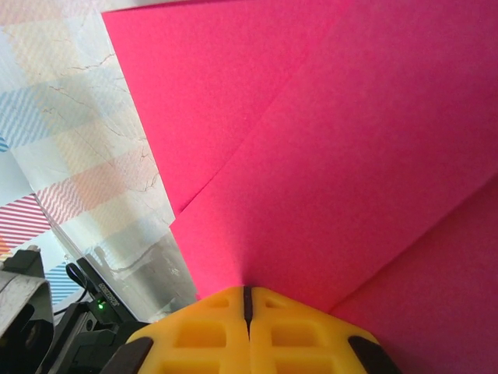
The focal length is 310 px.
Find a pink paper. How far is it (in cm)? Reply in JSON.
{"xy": [377, 138], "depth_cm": 4.4}
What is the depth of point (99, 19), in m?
0.083
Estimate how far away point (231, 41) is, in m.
0.054
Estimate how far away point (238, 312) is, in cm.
7.3
